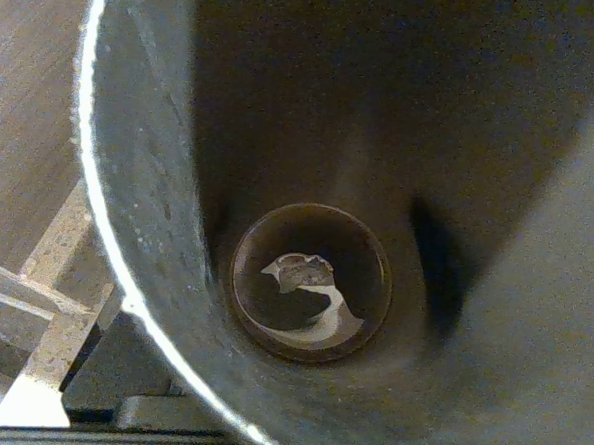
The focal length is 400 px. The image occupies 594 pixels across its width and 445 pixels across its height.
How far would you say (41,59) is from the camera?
16.0 cm

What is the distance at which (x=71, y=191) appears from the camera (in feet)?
0.648

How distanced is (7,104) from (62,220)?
0.199 ft

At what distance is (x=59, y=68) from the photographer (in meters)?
0.169

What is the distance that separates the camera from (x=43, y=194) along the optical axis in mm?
180

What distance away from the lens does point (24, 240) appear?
0.577 ft

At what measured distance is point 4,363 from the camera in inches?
18.16

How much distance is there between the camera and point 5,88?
148mm

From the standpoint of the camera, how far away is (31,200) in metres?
0.175

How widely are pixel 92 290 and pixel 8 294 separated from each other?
0.388 meters

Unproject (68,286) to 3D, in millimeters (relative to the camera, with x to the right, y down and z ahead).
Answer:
(-110, 31, 192)

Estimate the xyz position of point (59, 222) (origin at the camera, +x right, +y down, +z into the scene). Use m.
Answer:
(-0.114, 0.000, 0.191)

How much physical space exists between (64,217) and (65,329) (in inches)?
2.55

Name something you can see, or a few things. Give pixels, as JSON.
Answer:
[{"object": "dark cup", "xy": [385, 186]}]
